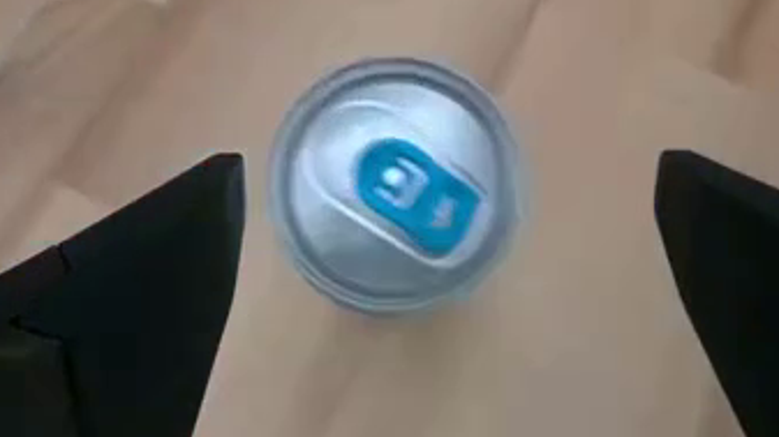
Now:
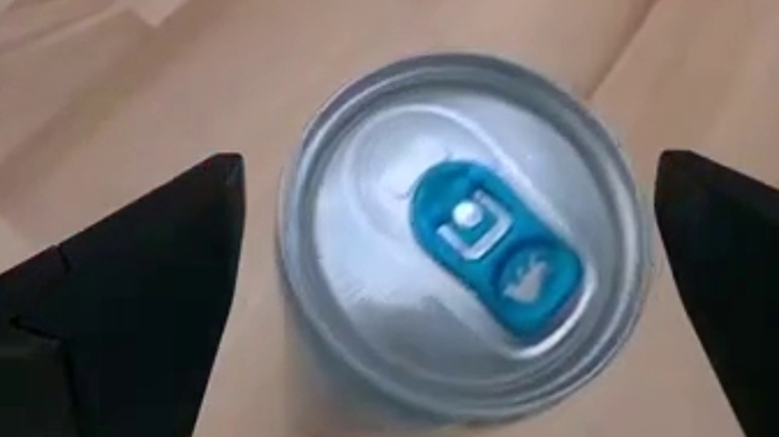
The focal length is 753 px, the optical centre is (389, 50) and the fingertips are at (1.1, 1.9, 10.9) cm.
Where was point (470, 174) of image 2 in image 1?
[394, 147]
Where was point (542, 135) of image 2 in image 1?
[446, 106]
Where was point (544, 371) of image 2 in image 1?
[457, 271]
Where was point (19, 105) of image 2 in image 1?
[70, 97]
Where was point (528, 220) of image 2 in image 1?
[438, 173]
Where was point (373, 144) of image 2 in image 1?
[325, 134]
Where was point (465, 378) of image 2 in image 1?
[403, 286]
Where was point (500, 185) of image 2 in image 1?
[416, 151]
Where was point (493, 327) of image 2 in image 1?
[420, 249]
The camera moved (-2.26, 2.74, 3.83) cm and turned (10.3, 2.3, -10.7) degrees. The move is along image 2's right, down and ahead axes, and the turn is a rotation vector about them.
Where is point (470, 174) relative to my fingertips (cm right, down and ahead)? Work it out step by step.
Match in image 1: (394, 147)
Lens distortion: small
With the camera's turn undone = (394, 147) rotated by (-10.3, -2.3, 10.7) degrees = (332, 285)
Parallax in x = 332 - 470 = -138 px
Pixels from centre = 332 - 389 = -57 px
Depth = (focal length * move right - pixels from centre * move ahead) / parallax = (753 * (-2.26) - (-57) * 3.83) / (-138) = (-1701.78 - (-218.31)) / (-138) = -1483.47 / (-138) = 10.7 cm
Right of the camera = (x - centre x) * depth / focal length = (470 - 389) * 10.7 / 753 = 1.2 cm
Down from the camera = (y - centre y) * depth / focal length = (174 - 50) * 10.7 / 753 = 1.8 cm
From the fingertips = (right, down, depth) - fingertips = (1.2, 1.8, 10.7) - (1.1, 1.9, 10.9) = (0.1, -0.1, -0.2) cm
Would the fingertips close on that exact spot? yes
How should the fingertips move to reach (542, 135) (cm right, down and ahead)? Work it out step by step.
Match in image 1: (446, 106)
Lens distortion: small
With the camera's turn undone = (446, 106) rotated by (-10.3, -2.3, 10.7) degrees = (392, 252)
Parallax in x = 392 - 542 = -150 px
Pixels from centre = 392 - 389 = 3 px
Depth = (focal length * move right - pixels from centre * move ahead) / parallax = (753 * (-2.26) - 3 * 3.83) / (-150) = (-1701.78 - 11.49) / (-150) = -1713.27 / (-150) = 11.4 cm
Right of the camera = (x - centre x) * depth / focal length = (542 - 389) * 11.4 / 753 = 2.3 cm
Down from the camera = (y - centre y) * depth / focal length = (135 - 50) * 11.4 / 753 = 1.3 cm
From the fingertips = (right, down, depth) - fingertips = (2.3, 1.3, 11.4) - (1.1, 1.9, 10.9) = (1.2, -0.6, 0.5) cm
Would the fingertips close on that exact spot? maybe
